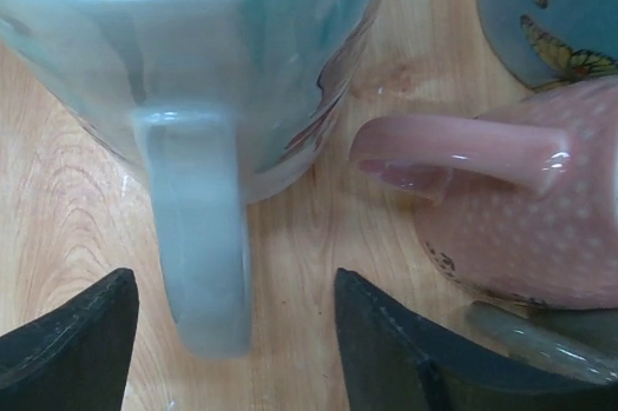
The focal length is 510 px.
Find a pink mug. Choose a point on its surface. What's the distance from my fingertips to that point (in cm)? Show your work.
Where the fingertips would meet: at (217, 284), depth: about 14.9 cm
Pink mug: at (582, 184), depth: about 10.6 cm
Ahead = object depth - fingertip depth = 10.6 - 14.9 = -4.3 cm
Right of the fingertips: about 7.9 cm
Down from the fingertips: about -2.6 cm
Distance = sqrt(ahead^2 + right^2 + down^2) = sqrt((-4.3)^2 + 7.9^2 + (-2.6)^2) = 9.4 cm
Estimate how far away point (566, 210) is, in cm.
11.0
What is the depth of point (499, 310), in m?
0.155
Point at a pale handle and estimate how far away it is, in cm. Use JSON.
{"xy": [185, 138], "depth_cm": 9.3}
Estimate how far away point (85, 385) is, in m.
0.101
